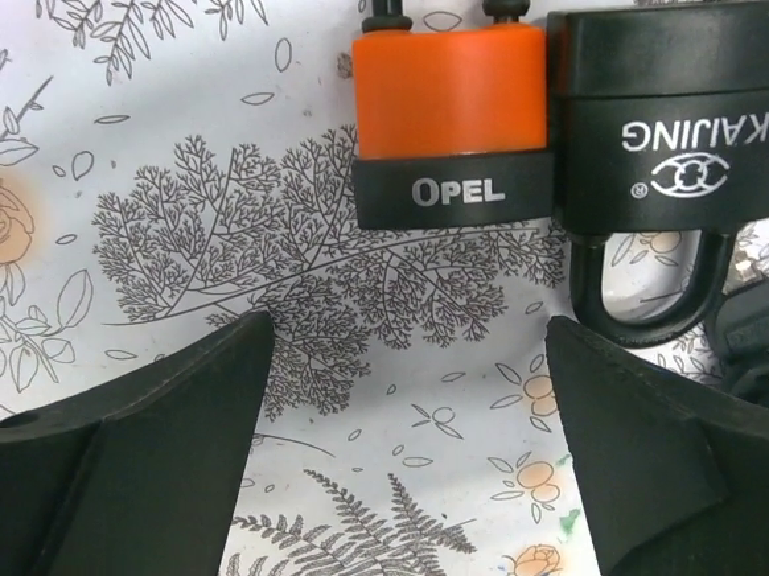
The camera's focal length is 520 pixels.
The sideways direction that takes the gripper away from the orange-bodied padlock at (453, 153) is left.
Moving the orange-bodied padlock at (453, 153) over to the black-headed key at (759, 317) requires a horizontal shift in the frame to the right.
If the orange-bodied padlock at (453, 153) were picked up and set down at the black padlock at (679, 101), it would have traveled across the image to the right.
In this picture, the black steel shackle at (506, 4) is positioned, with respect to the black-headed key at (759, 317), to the left.
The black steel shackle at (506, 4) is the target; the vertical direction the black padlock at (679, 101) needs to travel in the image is up.
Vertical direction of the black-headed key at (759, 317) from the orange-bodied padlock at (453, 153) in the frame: down
